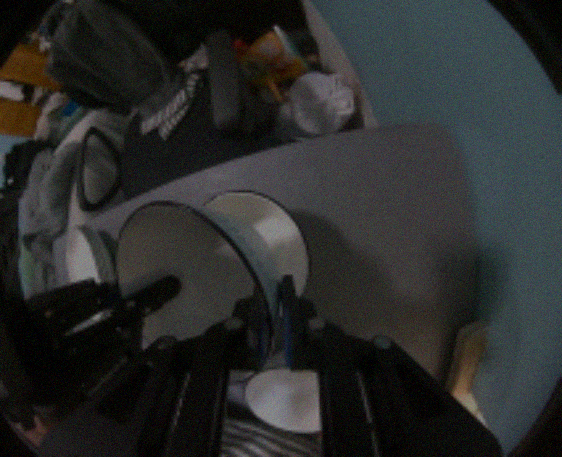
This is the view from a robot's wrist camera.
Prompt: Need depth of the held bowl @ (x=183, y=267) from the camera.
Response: 152 mm

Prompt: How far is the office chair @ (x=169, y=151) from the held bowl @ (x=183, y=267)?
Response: 489 mm

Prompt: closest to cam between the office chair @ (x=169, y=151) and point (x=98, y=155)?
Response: the office chair @ (x=169, y=151)

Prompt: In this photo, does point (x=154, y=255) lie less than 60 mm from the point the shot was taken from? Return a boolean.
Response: false

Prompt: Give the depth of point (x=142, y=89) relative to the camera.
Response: 453 mm

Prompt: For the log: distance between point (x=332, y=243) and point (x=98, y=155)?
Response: 1158 mm

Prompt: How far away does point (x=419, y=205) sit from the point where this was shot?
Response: 180 mm

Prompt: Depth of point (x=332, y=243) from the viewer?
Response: 207 mm

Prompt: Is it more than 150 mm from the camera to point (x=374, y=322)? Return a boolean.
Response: true

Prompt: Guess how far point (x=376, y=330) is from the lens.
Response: 197 mm

